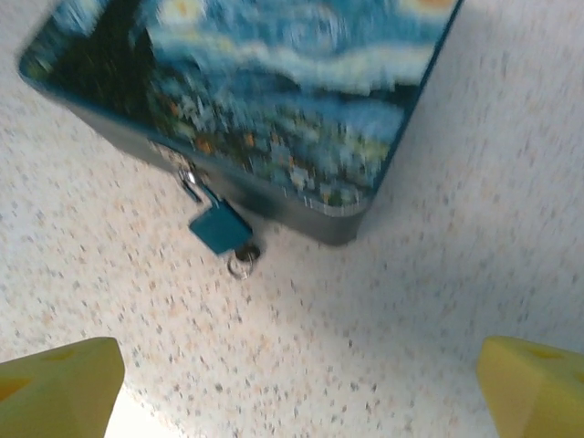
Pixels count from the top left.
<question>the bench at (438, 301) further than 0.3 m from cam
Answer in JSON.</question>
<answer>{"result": false}</answer>
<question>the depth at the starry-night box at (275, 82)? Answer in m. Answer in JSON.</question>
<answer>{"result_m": 0.146}</answer>
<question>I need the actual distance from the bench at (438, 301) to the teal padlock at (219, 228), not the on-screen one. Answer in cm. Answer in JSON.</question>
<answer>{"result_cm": 12.3}</answer>
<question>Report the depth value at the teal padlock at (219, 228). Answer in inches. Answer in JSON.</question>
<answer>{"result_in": 7.4}</answer>
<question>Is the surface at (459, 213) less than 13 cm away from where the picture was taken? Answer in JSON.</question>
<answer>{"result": false}</answer>
